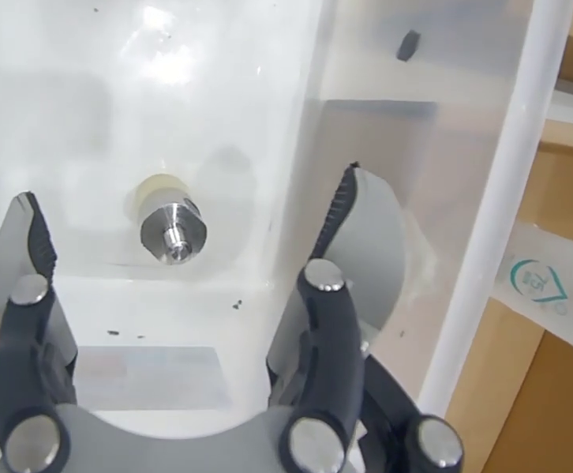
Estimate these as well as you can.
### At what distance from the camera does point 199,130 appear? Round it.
Approximately 17 centimetres.

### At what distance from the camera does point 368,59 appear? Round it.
Approximately 15 centimetres.

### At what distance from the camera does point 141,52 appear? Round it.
Approximately 15 centimetres.

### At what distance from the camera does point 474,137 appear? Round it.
Approximately 12 centimetres.

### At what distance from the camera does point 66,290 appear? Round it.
Approximately 17 centimetres.

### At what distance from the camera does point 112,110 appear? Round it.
Approximately 15 centimetres.

